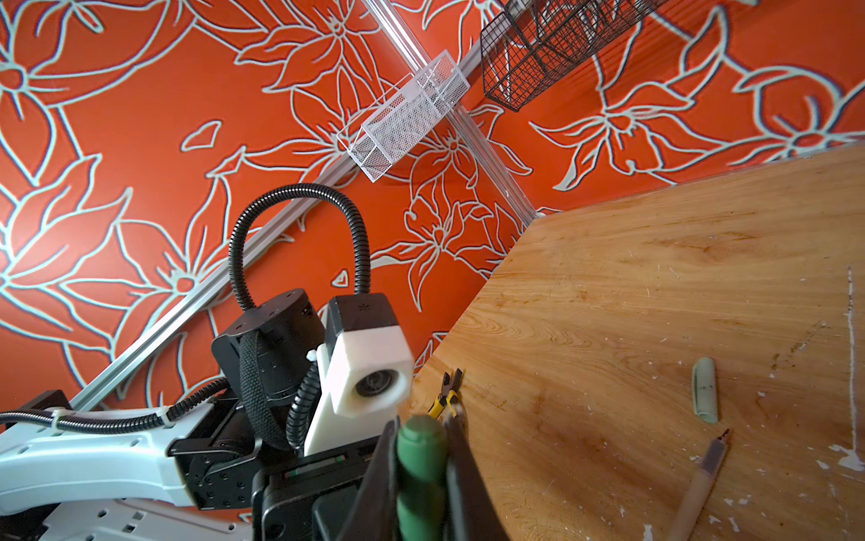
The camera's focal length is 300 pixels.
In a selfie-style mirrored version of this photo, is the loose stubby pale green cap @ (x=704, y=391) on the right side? no
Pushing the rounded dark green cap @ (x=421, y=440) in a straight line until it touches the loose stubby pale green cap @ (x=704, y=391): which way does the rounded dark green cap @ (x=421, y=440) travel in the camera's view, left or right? right
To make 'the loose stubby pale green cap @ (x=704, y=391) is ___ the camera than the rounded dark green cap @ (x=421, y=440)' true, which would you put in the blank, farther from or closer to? farther from
